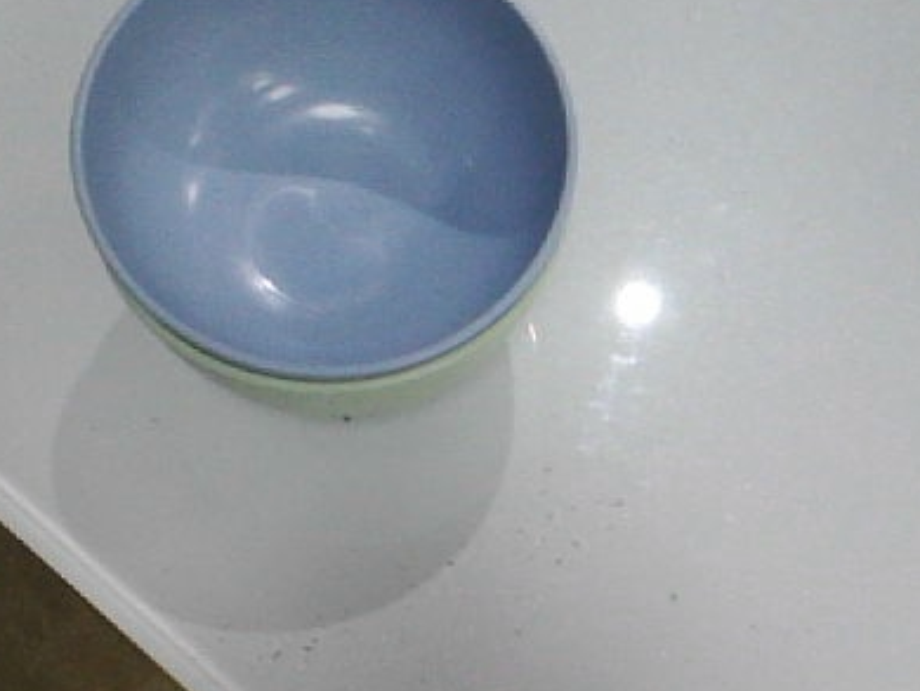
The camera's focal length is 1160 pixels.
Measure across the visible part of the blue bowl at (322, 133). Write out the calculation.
True size ~ 13.4 cm
Edge pixels: (74, 163), (569, 163)
Apparent size = 569 - 74 = 495 px
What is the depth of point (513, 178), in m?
0.350
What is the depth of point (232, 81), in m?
0.356
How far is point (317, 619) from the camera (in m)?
0.336
